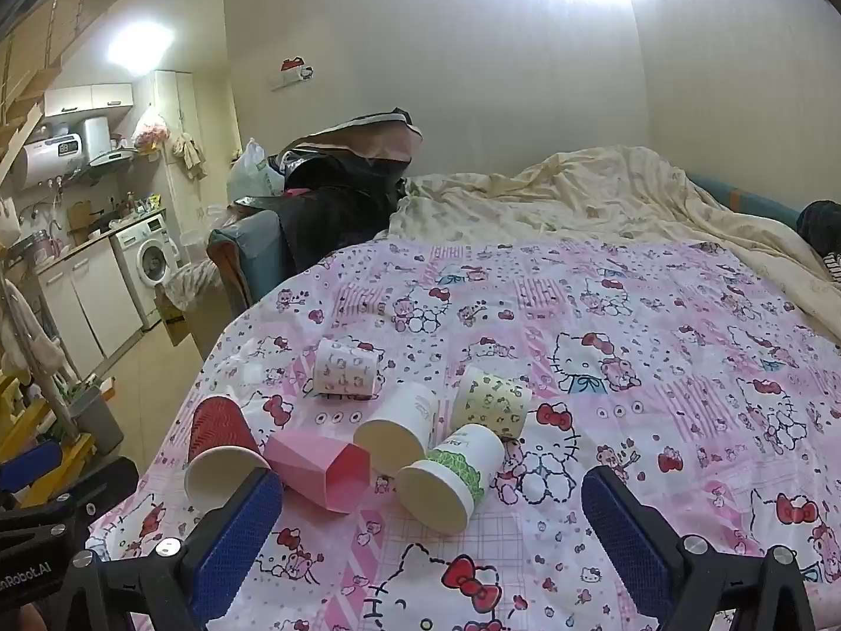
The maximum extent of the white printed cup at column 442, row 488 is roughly 0.10 meters.
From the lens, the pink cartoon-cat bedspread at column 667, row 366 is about 0.40 meters away.
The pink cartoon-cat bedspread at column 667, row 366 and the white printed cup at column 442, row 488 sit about 0.35 meters from each other.
